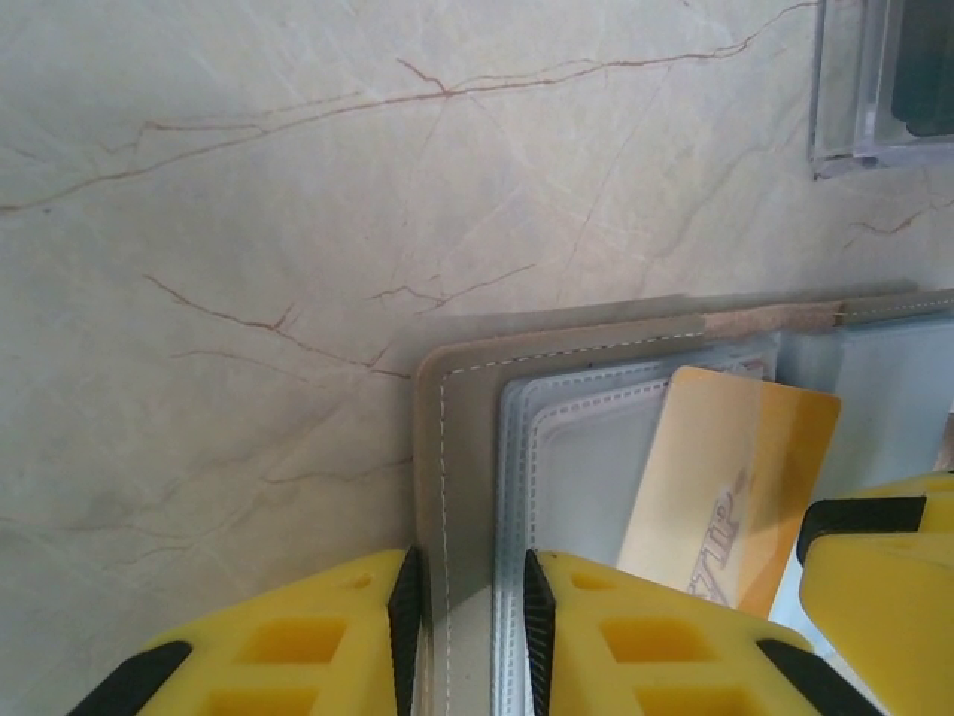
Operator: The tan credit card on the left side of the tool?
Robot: no
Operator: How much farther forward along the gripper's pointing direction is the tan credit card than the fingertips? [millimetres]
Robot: 30 millimetres
